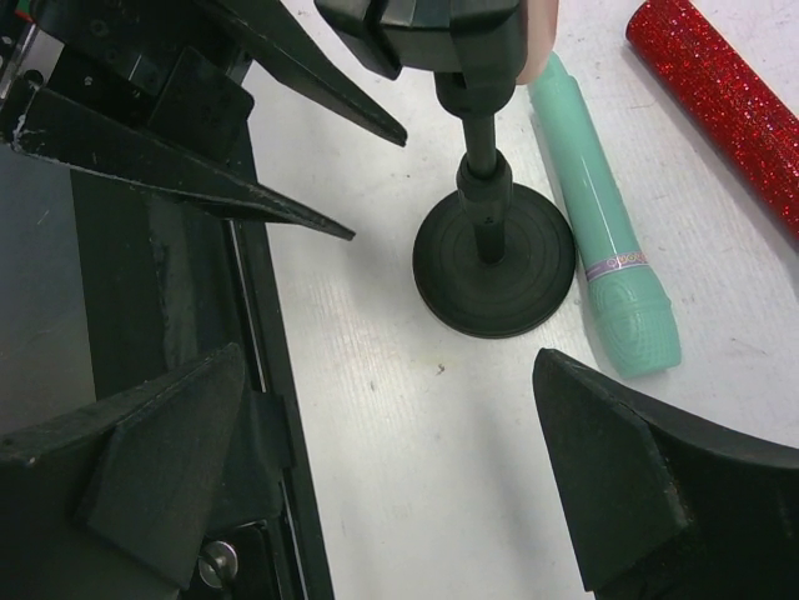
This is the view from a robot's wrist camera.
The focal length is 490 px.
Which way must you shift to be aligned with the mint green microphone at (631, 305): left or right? right
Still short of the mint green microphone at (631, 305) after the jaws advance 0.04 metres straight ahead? yes
